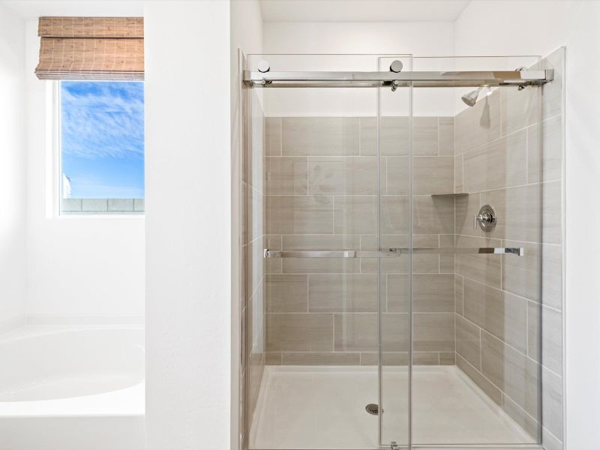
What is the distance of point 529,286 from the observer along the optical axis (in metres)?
1.50

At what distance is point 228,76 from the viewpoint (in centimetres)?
122

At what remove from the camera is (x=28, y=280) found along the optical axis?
223 centimetres

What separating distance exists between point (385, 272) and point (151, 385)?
95 cm

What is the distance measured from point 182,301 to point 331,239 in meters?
0.61

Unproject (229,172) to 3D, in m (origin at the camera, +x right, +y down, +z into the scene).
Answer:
(-0.24, -0.18, 1.23)

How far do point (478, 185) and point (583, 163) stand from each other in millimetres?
359

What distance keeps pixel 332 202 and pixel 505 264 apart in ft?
2.48

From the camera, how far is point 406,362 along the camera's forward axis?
147cm

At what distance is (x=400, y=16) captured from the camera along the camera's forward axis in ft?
7.54

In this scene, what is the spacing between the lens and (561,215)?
142cm

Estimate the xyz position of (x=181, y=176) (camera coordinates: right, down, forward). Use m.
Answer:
(-0.40, -0.16, 1.24)

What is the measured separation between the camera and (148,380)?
4.13 feet

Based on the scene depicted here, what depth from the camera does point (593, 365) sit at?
1.31 metres

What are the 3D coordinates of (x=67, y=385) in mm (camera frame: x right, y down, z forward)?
(-1358, 941, 2137)

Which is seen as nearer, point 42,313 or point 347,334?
point 347,334

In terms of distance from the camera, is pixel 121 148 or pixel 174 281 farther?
pixel 121 148

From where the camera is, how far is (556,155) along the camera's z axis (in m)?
1.44

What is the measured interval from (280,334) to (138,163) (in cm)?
156

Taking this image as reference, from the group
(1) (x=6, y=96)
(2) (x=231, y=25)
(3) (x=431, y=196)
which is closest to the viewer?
(2) (x=231, y=25)

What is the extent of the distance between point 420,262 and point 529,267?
1.49 ft

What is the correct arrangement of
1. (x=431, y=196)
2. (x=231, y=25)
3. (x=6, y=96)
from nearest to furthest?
(x=231, y=25) < (x=431, y=196) < (x=6, y=96)

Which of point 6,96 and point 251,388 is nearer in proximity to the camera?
point 251,388
